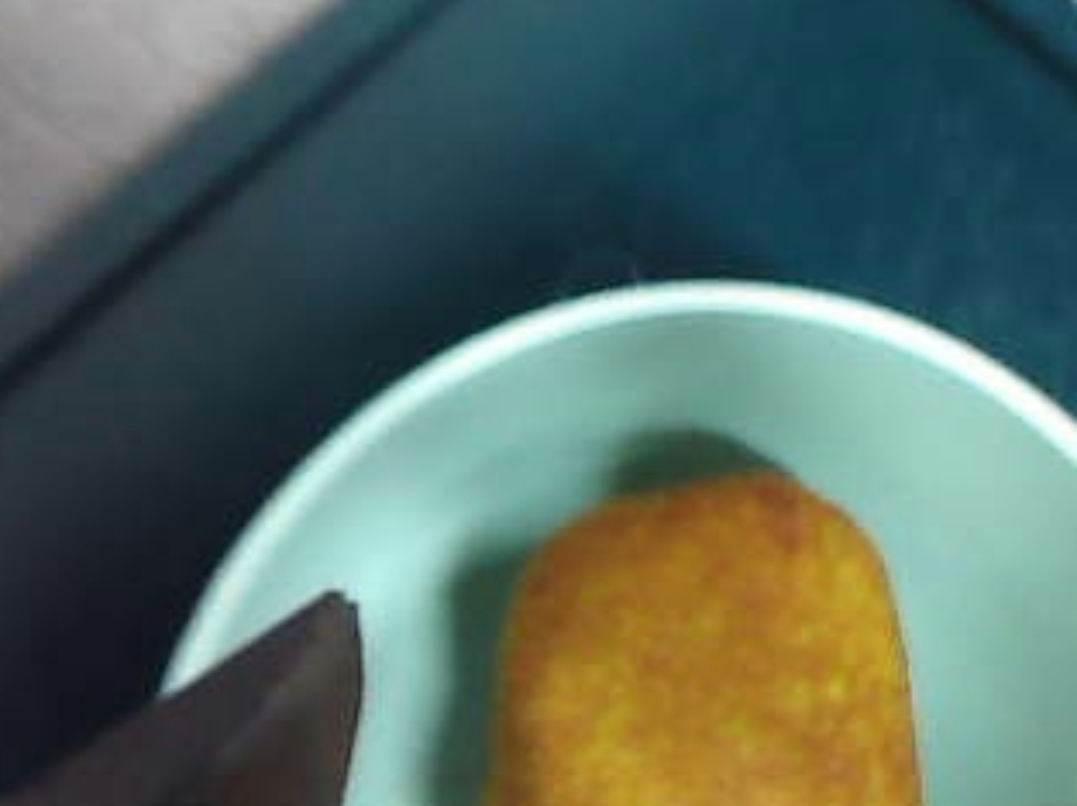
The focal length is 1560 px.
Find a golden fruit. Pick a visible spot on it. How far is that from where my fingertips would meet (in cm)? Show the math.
Where the fingertips would meet: pixel (785, 629), depth ≈ 12.3 cm
Golden fruit: pixel (703, 773), depth ≈ 18.4 cm
Ahead = object depth - fingertip depth = 18.4 - 12.3 = 6.1 cm
Right of the fingertips ≈ -0.9 cm
Down from the fingertips ≈ 3.1 cm
Distance = √(ahead² + right² + down²) = √(6.1² + (-0.9)² + 3.1²) = 6.9 cm
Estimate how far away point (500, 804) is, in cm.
19.3
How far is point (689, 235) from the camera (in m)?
0.25
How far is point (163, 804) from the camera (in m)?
0.09
